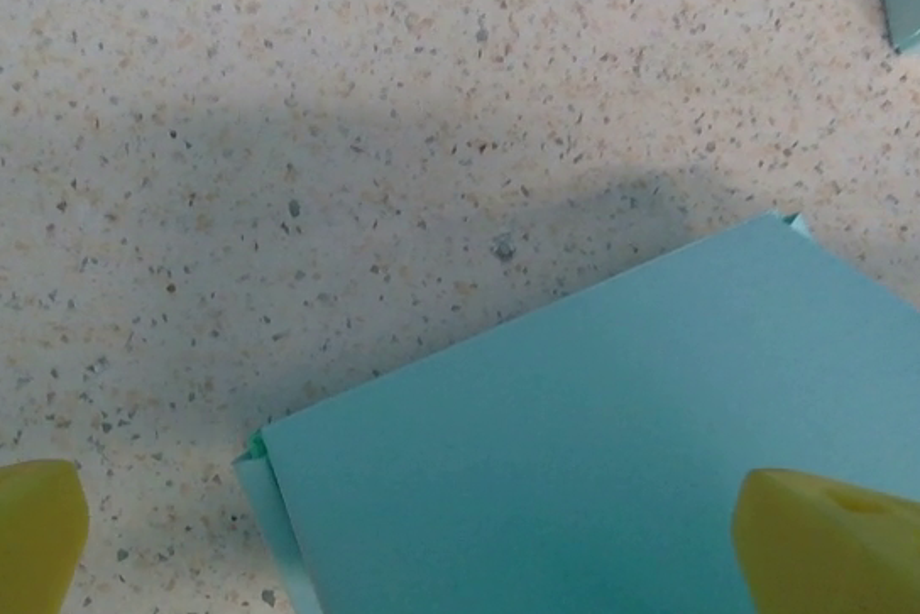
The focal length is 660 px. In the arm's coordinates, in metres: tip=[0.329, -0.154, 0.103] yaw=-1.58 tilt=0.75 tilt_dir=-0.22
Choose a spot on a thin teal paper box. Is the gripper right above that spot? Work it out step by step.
Thin teal paper box: at (513, 499)
Going straight down, the gripper lands at: (372, 480)
Offset right in the picture ≈ 0.026 m
Offset up in the picture ≈ -0.003 m
Picture right, in the arm's axes = (cos(yaw), sin(yaw)) = (cos(-1.58), sin(-1.58)) = (-0.009, -1.000)
Picture up, in the arm's axes = (-sin(yaw), cos(yaw)) = (1.000, -0.009)
Move = offset right × picture right + offset up × picture up = 0.026 × (-0.009, -1.000) + (-0.003) × (1.000, -0.009) = (-0.003, -0.026) m
Target = tip + move = (0.329, -0.154) + (-0.003, -0.026) = (0.326, -0.180) m
Length of the move = √((-0.003)² + (-0.026)²) = 0.026 m
Lined up (within 0.02 m)? 0.026 ≥ 0.02, so no
